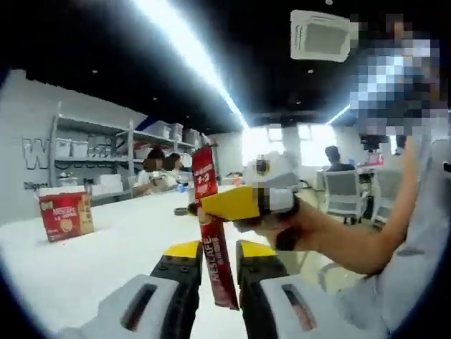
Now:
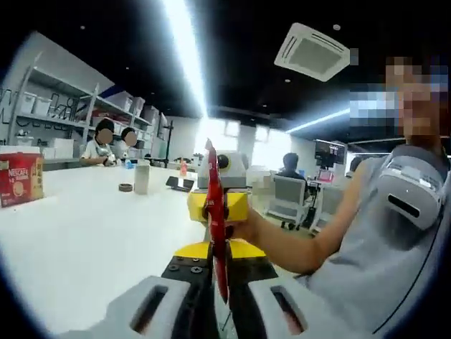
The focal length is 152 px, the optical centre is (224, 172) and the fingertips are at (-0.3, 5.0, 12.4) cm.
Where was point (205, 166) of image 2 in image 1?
[248, 174]
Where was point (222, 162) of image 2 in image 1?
[262, 167]
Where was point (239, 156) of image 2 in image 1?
[280, 158]
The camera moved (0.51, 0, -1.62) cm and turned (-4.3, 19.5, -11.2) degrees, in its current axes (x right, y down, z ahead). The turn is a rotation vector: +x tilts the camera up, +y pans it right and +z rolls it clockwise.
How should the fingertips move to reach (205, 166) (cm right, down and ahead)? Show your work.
In image 1: (248, 174)
Lens distortion: small
Corrected for the turn = (248, 174) rotated by (4.3, -19.5, 11.2) degrees = (196, 162)
Disparity in x = 196 - 205 = -9 px, too small to triangulate
Depth by eye ≈ 24.0 cm
Right of the camera ≈ -3.1 cm
Down from the camera ≈ -0.8 cm
Offset = (right, down, depth) - fingertips = (-3.1, -0.8, 24.0) - (-0.3, 5.0, 12.4) = (-2.8, -5.8, 11.6) cm
Would closing now pinch that exact spot? no
